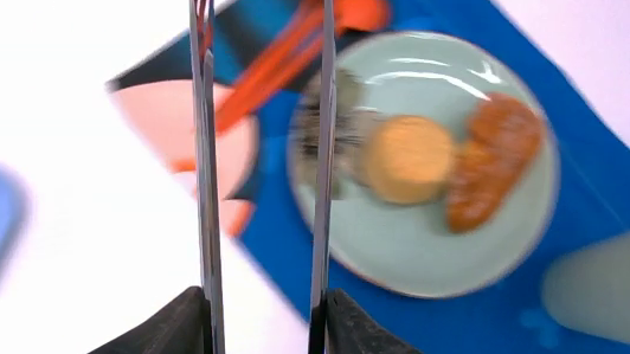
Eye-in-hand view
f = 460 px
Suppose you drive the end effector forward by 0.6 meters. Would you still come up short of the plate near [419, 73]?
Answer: No
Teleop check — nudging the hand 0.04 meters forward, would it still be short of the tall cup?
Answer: Yes
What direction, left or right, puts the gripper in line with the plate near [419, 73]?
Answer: Right
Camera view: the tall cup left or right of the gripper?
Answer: Right
